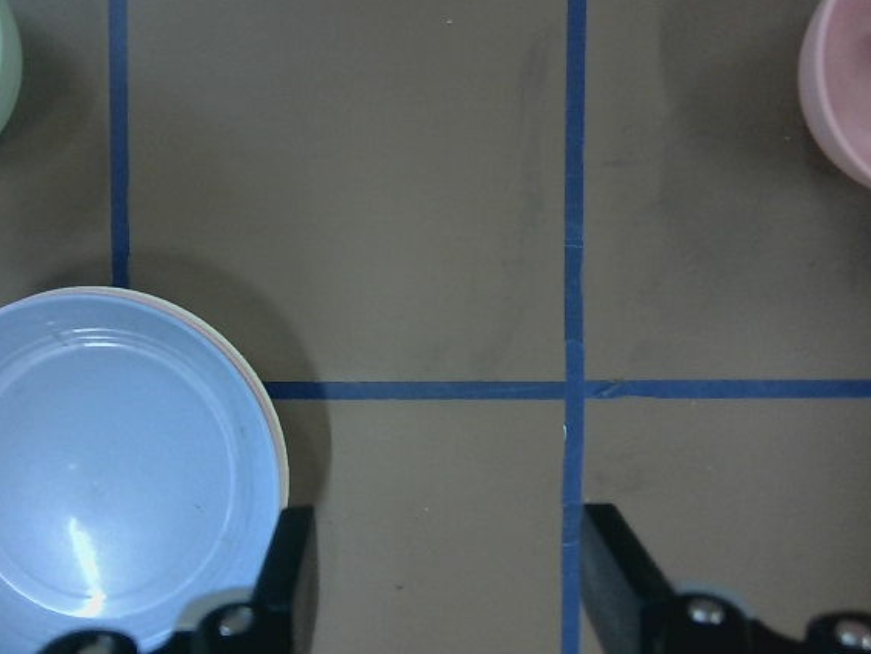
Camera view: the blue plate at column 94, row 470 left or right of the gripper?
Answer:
Left.
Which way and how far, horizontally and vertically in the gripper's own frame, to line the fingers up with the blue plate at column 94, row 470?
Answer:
Left by 17.7 centimetres; down by 6.4 centimetres.
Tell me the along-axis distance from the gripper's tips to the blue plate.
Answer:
About 22.4 centimetres.
